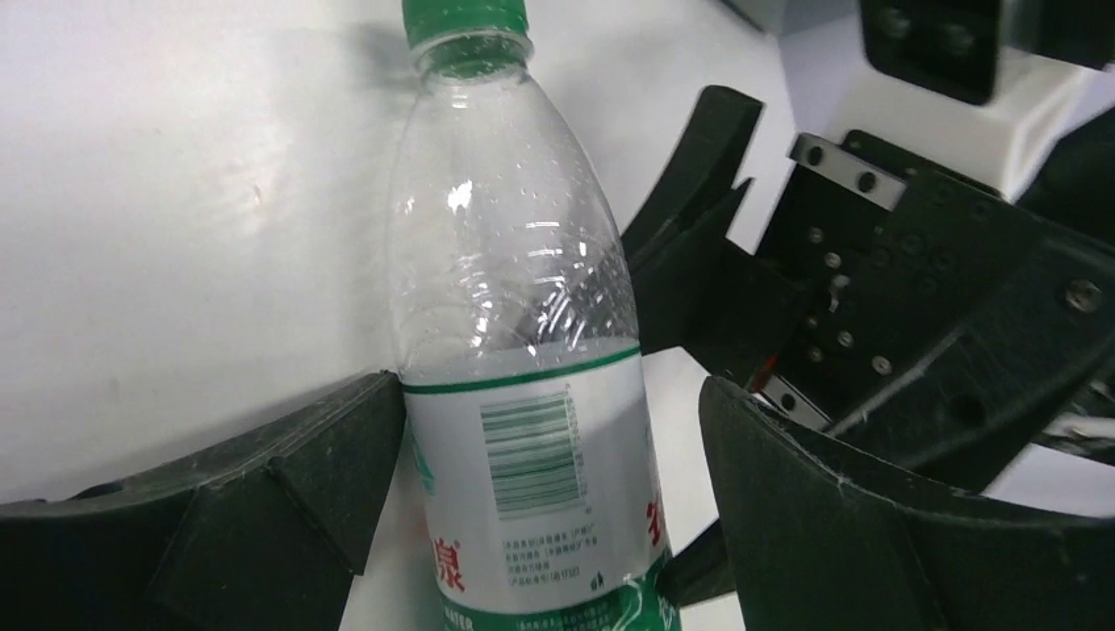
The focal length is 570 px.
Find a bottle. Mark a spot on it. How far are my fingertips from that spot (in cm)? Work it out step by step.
Where the fingertips would meet: pixel (547, 385), depth ≈ 14.9 cm
Bottle: pixel (513, 299), depth ≈ 13.0 cm
Forward = object depth − fingertip depth = 13.0 − 14.9 = -1.9 cm
Right of the fingertips ≈ -0.7 cm
Down from the fingertips ≈ -2.2 cm
Straight-line distance = √(forward² + right² + down²) = √((-1.9)² + (-0.7)² + (-2.2)²) = 3.0 cm
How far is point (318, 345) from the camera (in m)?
0.14
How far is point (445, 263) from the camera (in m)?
0.13
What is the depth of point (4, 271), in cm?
9.5
